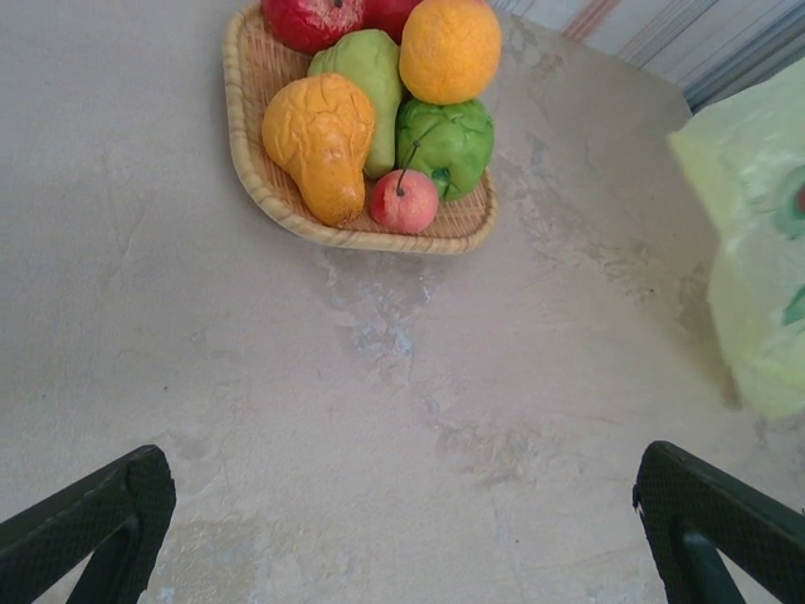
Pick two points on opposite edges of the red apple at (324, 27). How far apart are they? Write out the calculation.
Real size ≈ 5.9 cm
Endpoints: (271, 27), (361, 27)
Apparent size = 361 − 271 = 90 px
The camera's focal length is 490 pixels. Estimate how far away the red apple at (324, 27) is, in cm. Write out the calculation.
Distance = focal length × real size ÷ apparent size = 490 × 5.9 ÷ 90 = 32.1 cm
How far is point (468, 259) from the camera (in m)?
0.38
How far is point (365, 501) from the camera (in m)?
0.27
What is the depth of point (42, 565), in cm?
6.4
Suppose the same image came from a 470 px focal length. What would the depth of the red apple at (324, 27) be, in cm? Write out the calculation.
Distance = focal length × real size ÷ apparent size = 470 × 5.9 ÷ 90 = 30.8 cm
